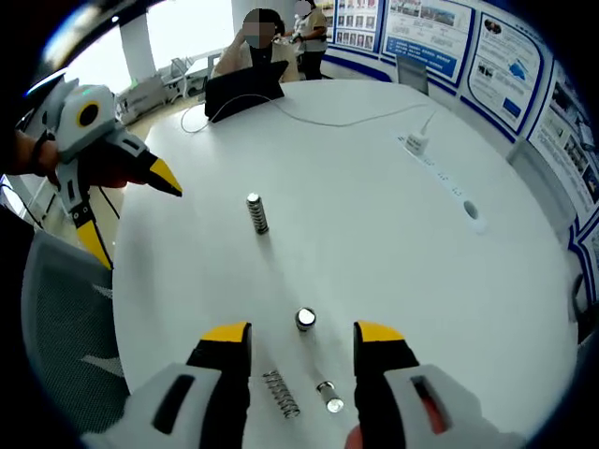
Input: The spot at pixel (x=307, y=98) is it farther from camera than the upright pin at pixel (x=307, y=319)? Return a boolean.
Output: True
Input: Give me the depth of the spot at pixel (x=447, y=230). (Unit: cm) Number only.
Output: 23.5
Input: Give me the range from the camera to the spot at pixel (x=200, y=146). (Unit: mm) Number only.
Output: 339
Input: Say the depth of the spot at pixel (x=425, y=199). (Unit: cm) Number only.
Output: 26.5
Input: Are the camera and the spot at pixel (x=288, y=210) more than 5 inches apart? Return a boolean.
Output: True
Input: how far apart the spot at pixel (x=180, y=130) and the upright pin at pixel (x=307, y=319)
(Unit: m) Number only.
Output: 0.535
